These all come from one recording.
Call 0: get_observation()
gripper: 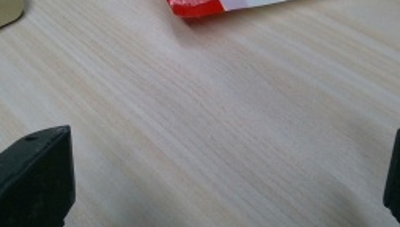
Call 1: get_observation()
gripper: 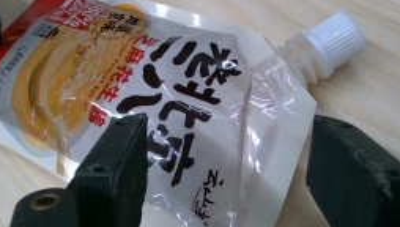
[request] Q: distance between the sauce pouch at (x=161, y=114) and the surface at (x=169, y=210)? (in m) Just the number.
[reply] 0.034
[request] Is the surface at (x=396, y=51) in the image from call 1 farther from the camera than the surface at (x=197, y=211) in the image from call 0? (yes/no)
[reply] yes
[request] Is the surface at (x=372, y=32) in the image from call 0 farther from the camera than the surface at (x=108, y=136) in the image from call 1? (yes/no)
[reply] yes
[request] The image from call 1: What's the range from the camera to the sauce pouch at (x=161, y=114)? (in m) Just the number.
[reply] 0.126
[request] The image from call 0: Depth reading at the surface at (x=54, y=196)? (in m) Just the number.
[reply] 0.074
